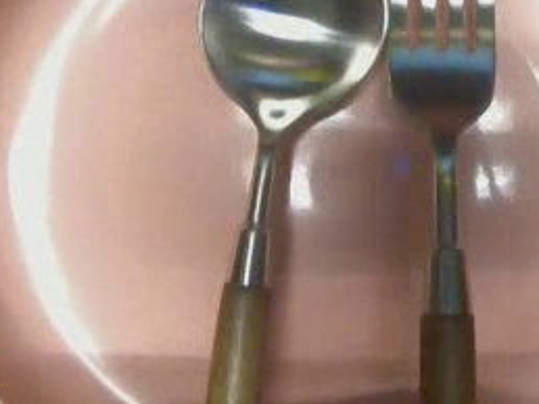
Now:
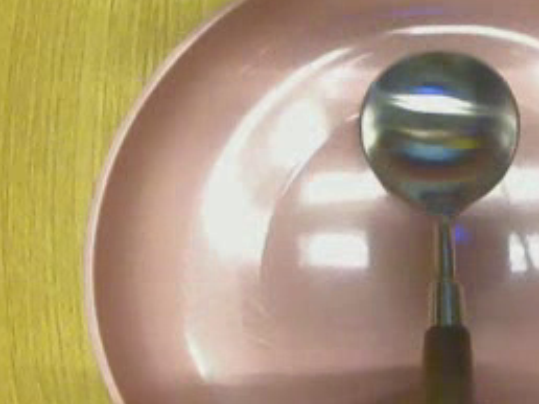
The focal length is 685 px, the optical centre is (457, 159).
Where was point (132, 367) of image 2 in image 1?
out of view
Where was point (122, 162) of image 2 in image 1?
out of view
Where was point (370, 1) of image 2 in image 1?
out of view
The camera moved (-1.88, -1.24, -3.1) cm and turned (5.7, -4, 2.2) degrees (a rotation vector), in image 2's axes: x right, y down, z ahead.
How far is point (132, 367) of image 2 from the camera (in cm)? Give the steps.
Same point in image 1: out of view, so can't triangulate
Estimated depth ≈ 15.7 cm
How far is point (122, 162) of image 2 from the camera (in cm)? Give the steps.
Same point in image 1: out of view, so can't triangulate
Estimated depth ≈ 15.8 cm
